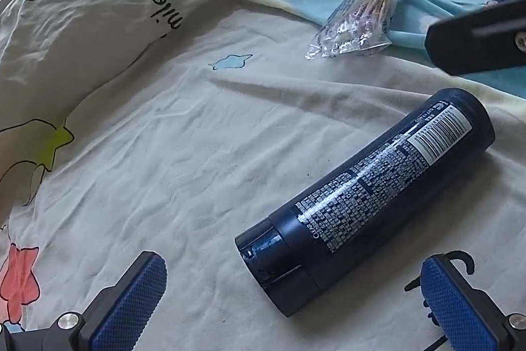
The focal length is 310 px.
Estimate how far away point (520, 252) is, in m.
0.112
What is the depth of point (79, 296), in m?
0.157
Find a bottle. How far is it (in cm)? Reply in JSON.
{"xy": [334, 226], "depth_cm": 11.7}
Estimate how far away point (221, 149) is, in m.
0.191
